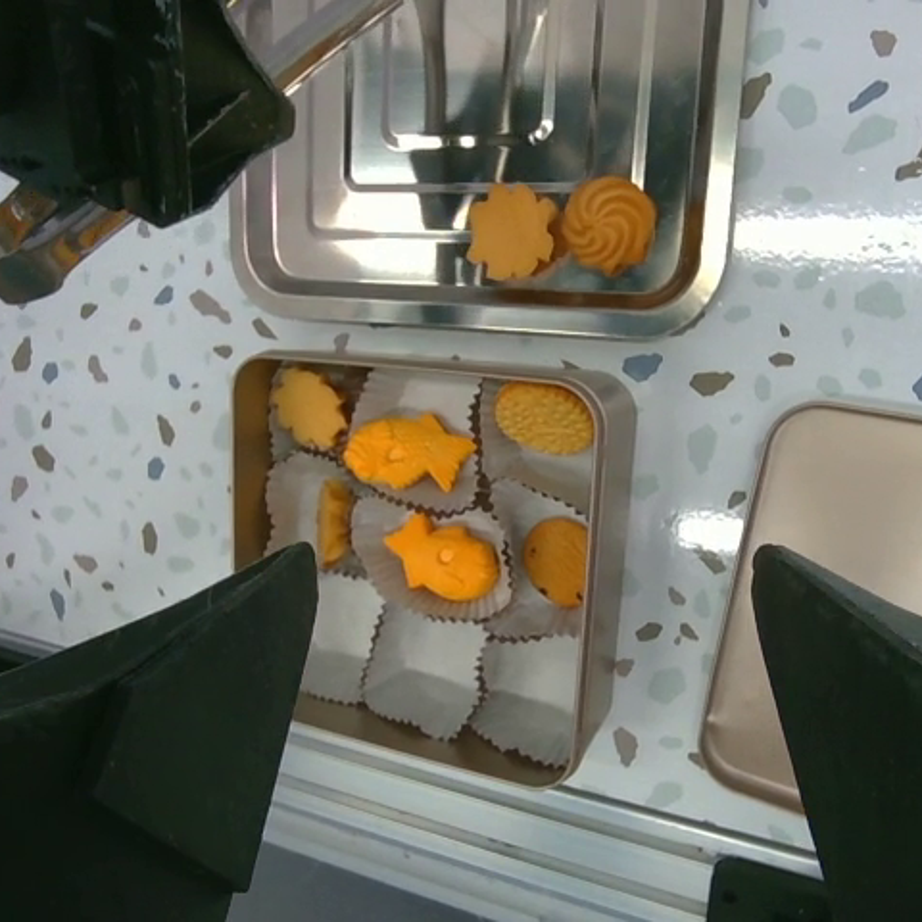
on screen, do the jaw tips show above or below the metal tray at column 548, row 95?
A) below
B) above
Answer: A
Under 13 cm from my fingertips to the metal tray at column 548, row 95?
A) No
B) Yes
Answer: A
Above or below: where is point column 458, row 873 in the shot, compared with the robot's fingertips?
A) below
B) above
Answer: A
